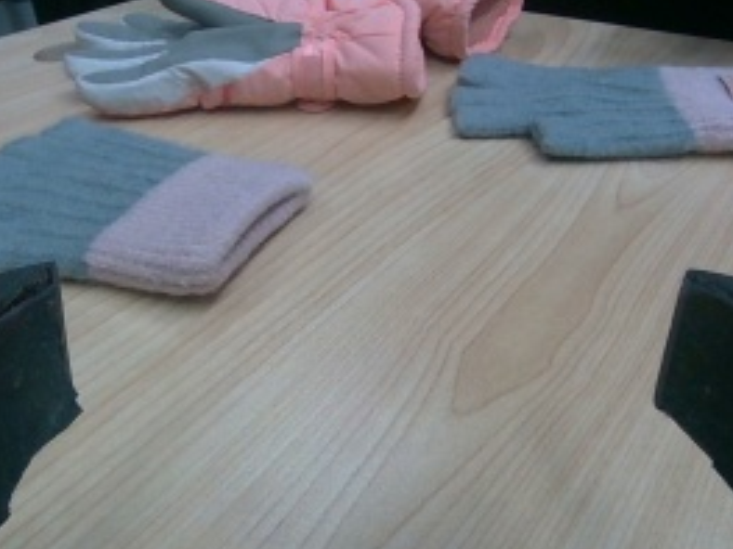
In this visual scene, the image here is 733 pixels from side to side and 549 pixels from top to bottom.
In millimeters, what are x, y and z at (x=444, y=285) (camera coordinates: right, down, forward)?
(26, 4, 208)

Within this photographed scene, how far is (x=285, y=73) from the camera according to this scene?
30.8cm

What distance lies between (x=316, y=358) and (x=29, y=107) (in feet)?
0.898

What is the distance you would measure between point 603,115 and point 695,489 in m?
0.194

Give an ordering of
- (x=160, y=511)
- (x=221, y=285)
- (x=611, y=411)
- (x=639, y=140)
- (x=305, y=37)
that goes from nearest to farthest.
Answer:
(x=160, y=511)
(x=611, y=411)
(x=221, y=285)
(x=639, y=140)
(x=305, y=37)

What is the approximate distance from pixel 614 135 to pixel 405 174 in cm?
9.5

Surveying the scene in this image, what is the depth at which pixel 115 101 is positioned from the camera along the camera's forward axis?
30.8 centimetres

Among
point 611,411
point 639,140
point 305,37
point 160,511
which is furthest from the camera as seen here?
point 305,37

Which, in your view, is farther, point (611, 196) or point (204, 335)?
point (611, 196)

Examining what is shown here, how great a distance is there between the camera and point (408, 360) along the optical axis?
180 millimetres

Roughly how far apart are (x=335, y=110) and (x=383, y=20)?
0.050 m

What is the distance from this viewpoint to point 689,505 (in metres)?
0.145

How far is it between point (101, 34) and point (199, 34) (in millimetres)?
75

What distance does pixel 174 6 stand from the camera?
1.131 ft

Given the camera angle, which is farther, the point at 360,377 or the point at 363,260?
the point at 363,260

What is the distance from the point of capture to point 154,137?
27.6 centimetres

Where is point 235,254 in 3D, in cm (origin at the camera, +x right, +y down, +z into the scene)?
(-4.6, -0.7, 20.9)

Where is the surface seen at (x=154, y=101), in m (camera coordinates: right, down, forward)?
(-0.113, -0.092, 0.311)

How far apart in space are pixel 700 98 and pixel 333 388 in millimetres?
236

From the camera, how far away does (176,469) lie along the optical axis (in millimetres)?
148

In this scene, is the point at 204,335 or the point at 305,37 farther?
the point at 305,37

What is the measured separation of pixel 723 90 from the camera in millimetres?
302

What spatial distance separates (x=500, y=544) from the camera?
13.6 centimetres
